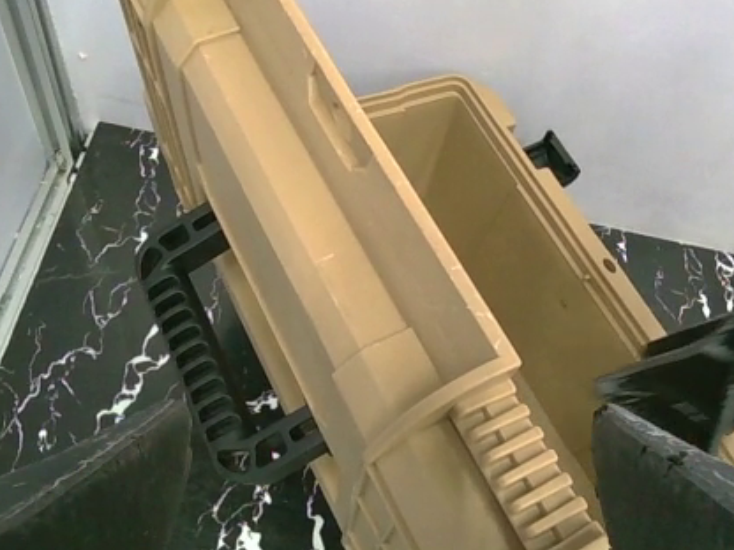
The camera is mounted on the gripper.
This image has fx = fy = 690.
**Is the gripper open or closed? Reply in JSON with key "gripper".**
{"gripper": "open"}

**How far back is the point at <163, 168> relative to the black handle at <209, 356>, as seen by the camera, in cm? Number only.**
38.9

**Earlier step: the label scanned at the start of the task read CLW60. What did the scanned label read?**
CLW60

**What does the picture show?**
A tan hard case with its lid raised stands on a black marble-patterned floor near a pale wall, with dark gripper fingers at the lower edges of the view.

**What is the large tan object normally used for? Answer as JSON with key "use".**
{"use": "storing and carrying items"}

